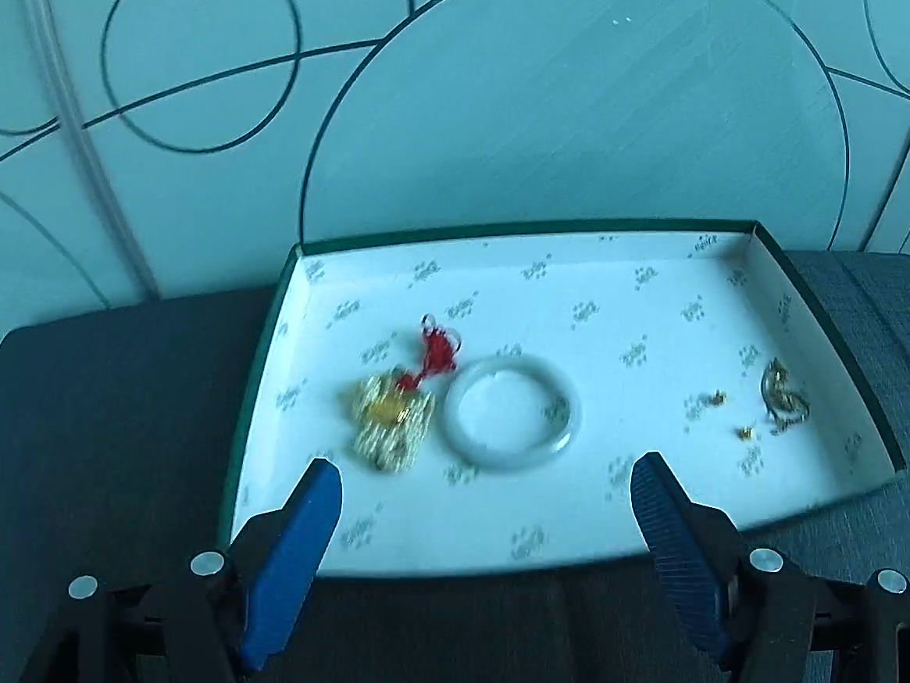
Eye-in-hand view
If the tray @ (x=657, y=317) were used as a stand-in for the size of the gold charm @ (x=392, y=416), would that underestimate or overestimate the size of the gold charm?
Overestimate.

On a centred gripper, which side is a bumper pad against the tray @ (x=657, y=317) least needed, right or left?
Left.

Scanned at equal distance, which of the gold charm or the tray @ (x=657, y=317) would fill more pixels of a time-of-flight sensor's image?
The tray.

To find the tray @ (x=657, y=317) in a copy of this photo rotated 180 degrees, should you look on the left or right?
Left.

